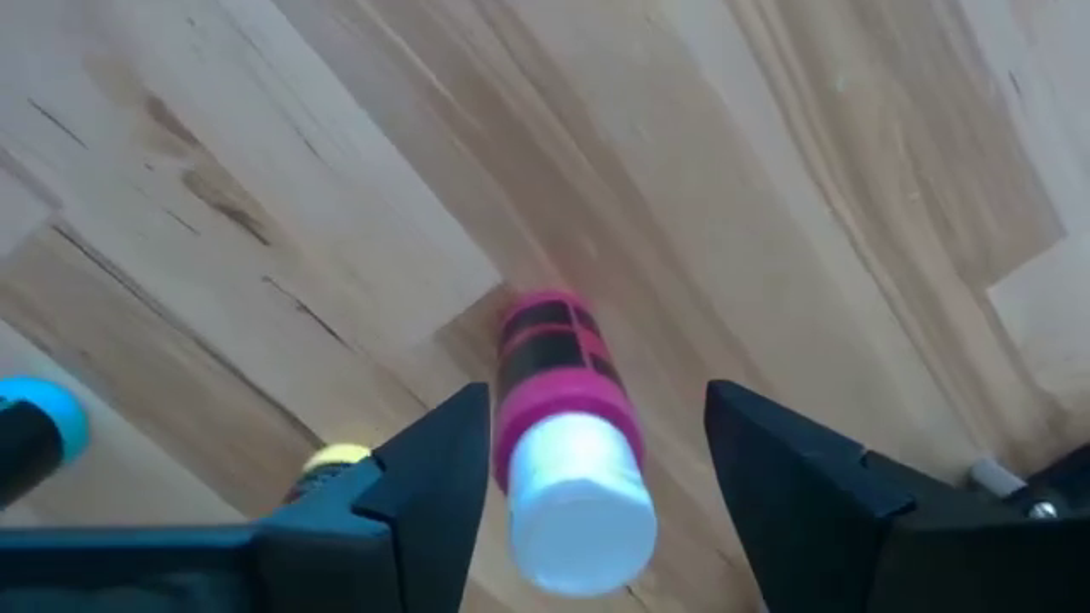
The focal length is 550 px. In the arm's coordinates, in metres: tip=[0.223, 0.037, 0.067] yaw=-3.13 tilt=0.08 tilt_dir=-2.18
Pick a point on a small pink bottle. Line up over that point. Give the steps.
Small pink bottle: pixel (569, 441)
Spot straight below the gripper: (605, 385)
Gap right in the picture ≈ -0.009 m
Gap up in the picture ≈ -0.003 m
Picture right, in the arm's axes = (cos(yaw), sin(yaw)) = (cos(-3.13), sin(-3.13)) = (-1.000, -0.012)
Picture up, in the arm's axes = (-sin(yaw), cos(yaw)) = (0.012, -1.000)
Move = gap right × picture right + gap up × picture up = -0.009 × (-1.000, -0.012) + (-0.003) × (0.012, -1.000) = (0.009, 0.003) m
Goal = tip + move = (0.223, 0.037) + (0.009, 0.003) = (0.232, 0.040) m
Distance to move = √(0.009² + 0.003²) = 0.009 m
Already lined up (within 0.02 m)? 0.009 < 0.02, so yes
